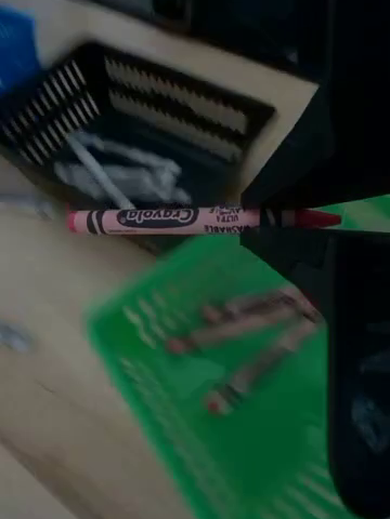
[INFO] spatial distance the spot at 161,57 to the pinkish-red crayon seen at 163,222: 28.4 centimeters.
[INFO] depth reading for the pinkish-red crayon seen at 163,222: 10.1 centimeters.
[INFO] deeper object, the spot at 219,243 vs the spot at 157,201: The spot at 157,201.
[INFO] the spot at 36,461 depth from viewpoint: 17.1 centimeters.
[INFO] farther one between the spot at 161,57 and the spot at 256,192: The spot at 161,57.
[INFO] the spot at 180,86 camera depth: 23.9 centimeters.
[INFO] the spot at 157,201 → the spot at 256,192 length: 14.8 centimeters.
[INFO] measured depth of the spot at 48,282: 21.6 centimeters.
